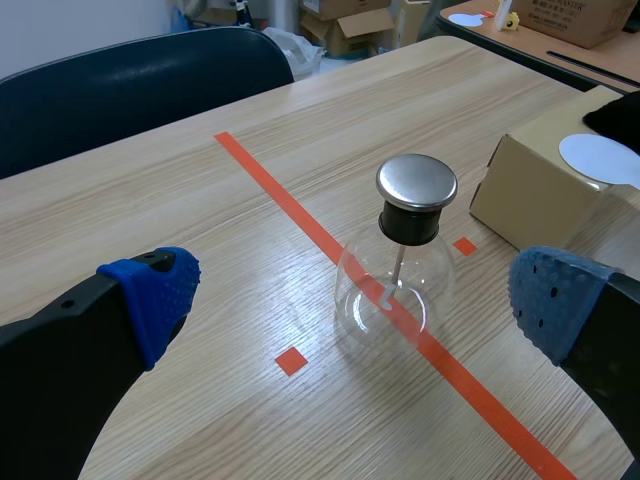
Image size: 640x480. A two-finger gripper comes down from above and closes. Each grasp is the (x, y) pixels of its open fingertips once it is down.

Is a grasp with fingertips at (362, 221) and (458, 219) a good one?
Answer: Yes

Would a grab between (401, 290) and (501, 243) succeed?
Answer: No

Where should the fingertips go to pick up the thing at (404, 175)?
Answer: [[355, 201], [461, 226]]

